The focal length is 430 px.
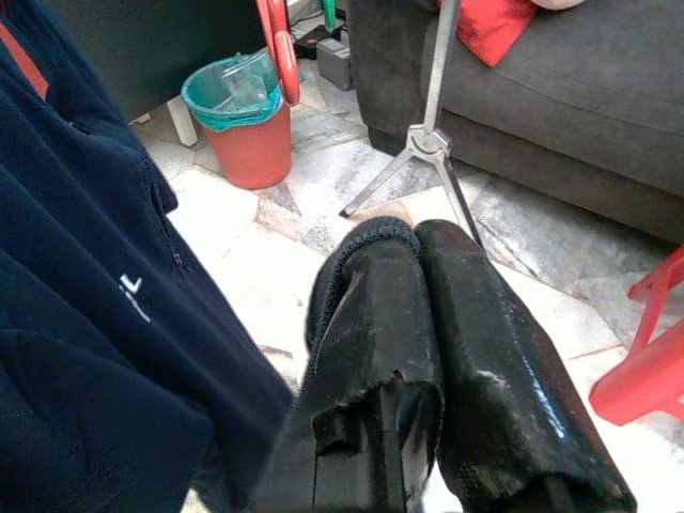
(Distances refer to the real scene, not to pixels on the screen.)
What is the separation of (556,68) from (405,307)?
85.7 cm

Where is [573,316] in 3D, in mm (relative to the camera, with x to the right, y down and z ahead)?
(466, 133, 863)

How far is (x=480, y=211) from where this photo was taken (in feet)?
3.444

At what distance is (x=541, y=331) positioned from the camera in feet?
0.217

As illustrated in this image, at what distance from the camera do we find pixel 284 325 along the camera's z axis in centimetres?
87.3

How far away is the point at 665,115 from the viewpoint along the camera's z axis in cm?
71.2

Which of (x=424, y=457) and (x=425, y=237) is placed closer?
(x=424, y=457)

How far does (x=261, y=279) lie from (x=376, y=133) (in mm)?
510

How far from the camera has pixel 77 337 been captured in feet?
0.523

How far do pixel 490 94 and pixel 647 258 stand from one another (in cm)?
50.9

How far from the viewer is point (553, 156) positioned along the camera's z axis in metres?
0.886

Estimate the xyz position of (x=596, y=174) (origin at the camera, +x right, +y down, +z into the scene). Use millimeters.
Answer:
(510, -152, 858)

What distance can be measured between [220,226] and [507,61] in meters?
0.720

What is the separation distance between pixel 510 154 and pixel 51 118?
2.963 ft

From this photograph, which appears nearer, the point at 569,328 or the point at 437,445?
the point at 437,445

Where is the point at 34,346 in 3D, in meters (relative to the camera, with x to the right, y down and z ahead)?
(-0.101, 0.032, 0.141)

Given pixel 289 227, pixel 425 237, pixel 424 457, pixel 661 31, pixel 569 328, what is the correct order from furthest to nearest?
pixel 289 227, pixel 569 328, pixel 661 31, pixel 425 237, pixel 424 457

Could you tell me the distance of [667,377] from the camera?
2.032 feet

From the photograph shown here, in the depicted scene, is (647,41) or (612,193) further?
(612,193)

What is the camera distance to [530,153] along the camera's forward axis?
908 millimetres

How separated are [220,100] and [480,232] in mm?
723

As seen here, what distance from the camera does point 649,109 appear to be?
0.718 metres

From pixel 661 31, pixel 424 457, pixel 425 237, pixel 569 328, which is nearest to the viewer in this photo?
pixel 424 457
